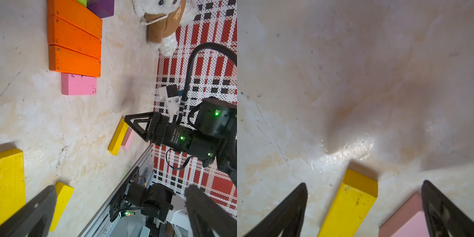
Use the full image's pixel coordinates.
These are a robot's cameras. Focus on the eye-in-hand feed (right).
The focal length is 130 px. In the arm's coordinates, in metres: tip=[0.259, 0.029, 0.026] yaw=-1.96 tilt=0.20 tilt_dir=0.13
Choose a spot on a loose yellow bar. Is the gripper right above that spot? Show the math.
Loose yellow bar: pixel (351, 207)
Going straight down, the gripper lands at: (363, 183)
Gap right in the image ≈ -0.009 m
Gap up in the image ≈ -0.020 m
Image right, in the arm's axes = (cos(yaw), sin(yaw)) = (cos(-1.96), sin(-1.96)) = (-0.379, -0.925)
Image up, in the arm's axes = (-sin(yaw), cos(yaw)) = (0.925, -0.379)
Move = gap right * image right + gap up * image up = -0.009 * (-0.379, -0.925) + (-0.020) * (0.925, -0.379) = (-0.015, 0.016) m
Goal = tip + move = (0.259, 0.029) + (-0.015, 0.016) = (0.244, 0.045) m
Length of the move = sqrt((-0.015)^2 + 0.016^2) = 0.022 m
Lined up (within 0.02 m)? 0.022 >= 0.02, so no
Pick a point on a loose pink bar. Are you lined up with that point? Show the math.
Loose pink bar: pixel (407, 217)
Going straight down, the gripper lands at: (363, 183)
Gap right in the image ≈ 0.036 m
Gap up in the image ≈ -0.026 m
Image right, in the arm's axes = (cos(yaw), sin(yaw)) = (cos(-1.96), sin(-1.96)) = (-0.379, -0.925)
Image up, in the arm's axes = (-sin(yaw), cos(yaw)) = (0.925, -0.379)
Move = gap right * image right + gap up * image up = 0.036 * (-0.379, -0.925) + (-0.026) * (0.925, -0.379) = (-0.038, -0.023) m
Goal = tip + move = (0.259, 0.029) + (-0.038, -0.023) = (0.221, 0.006) m
Length of the move = sqrt((-0.038)^2 + (-0.023)^2) = 0.044 m
Lined up (within 0.02 m)? 0.044 >= 0.02, so no
